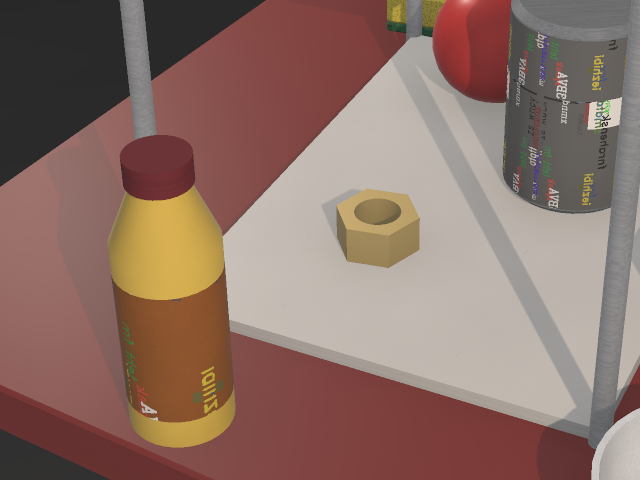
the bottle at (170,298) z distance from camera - 64.8 cm
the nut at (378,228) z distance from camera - 78.4 cm
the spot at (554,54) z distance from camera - 77.2 cm
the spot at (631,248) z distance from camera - 62.7 cm
